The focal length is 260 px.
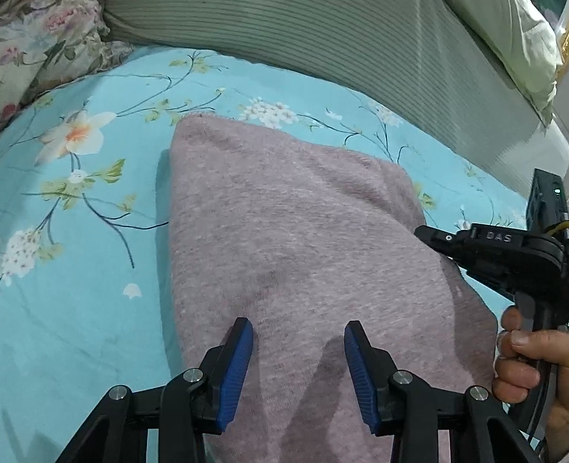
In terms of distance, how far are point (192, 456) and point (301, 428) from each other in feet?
0.234

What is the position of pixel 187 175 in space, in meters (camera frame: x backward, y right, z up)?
(-0.163, -0.064, 0.038)

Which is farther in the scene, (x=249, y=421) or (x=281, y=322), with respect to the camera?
(x=281, y=322)

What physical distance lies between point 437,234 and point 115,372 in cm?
26.2

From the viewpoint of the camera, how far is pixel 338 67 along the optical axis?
0.400 m

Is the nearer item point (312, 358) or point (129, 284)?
point (312, 358)

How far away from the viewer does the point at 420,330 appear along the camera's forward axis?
0.460 ft

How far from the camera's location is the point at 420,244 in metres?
0.191

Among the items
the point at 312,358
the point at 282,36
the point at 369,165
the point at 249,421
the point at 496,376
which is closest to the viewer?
the point at 249,421

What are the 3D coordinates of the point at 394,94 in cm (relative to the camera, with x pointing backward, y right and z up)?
(-42.9, 20.6, 27.1)

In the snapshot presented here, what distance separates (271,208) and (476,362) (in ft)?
0.614

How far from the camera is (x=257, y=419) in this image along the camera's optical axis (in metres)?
0.093

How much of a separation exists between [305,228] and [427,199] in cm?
27.6

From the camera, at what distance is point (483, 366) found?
139 millimetres

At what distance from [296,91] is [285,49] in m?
0.103

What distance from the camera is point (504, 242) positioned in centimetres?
14.0

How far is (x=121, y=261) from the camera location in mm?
147

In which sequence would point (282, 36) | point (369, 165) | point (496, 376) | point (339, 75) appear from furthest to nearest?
1. point (339, 75)
2. point (282, 36)
3. point (369, 165)
4. point (496, 376)

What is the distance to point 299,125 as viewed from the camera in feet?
1.052

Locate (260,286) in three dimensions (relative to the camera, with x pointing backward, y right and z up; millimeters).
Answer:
(-128, -12, -27)

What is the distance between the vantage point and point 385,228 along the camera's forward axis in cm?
18.4

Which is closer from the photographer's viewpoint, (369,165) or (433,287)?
(433,287)

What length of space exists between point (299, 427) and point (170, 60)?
1.528 ft
